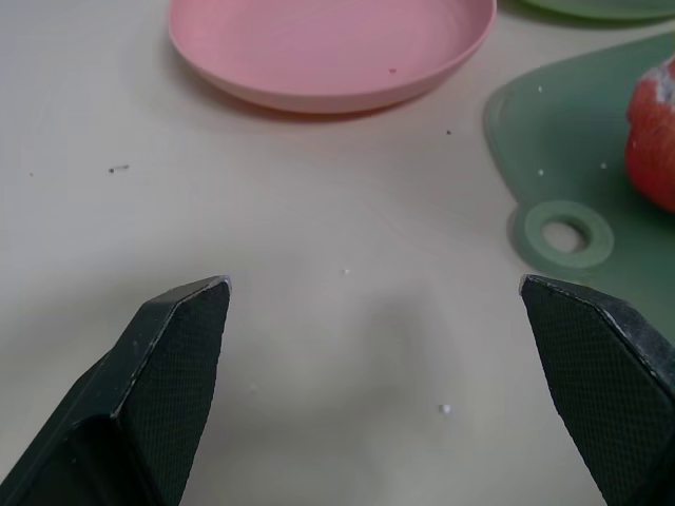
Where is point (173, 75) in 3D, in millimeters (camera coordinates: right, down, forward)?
(-99, -108, 249)

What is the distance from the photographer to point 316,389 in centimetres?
13.8

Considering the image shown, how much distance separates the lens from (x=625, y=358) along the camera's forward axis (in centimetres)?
6.5

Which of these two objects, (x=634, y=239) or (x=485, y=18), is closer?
(x=634, y=239)

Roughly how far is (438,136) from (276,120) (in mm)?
86

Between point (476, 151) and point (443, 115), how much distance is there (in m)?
0.031

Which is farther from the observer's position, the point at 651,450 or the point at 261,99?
the point at 261,99

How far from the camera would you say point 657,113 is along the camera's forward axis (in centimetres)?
15.2

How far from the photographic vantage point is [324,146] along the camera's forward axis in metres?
0.212

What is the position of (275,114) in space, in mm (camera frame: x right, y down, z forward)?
(-34, -77, 227)

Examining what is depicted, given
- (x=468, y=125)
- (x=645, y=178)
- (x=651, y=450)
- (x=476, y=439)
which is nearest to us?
(x=651, y=450)

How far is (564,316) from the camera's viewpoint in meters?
0.082

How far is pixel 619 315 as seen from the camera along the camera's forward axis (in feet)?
0.233

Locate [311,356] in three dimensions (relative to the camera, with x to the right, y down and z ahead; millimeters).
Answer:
(-9, 36, 145)

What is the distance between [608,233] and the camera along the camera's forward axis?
167mm

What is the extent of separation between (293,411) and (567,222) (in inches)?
5.26

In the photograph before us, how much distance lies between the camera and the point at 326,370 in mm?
142

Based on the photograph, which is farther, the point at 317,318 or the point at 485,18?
the point at 485,18

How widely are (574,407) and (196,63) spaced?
0.230m

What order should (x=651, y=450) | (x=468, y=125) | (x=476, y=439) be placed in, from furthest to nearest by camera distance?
(x=468, y=125)
(x=476, y=439)
(x=651, y=450)

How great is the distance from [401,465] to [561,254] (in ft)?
0.334

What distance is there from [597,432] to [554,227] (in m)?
0.118

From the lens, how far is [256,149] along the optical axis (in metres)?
0.212
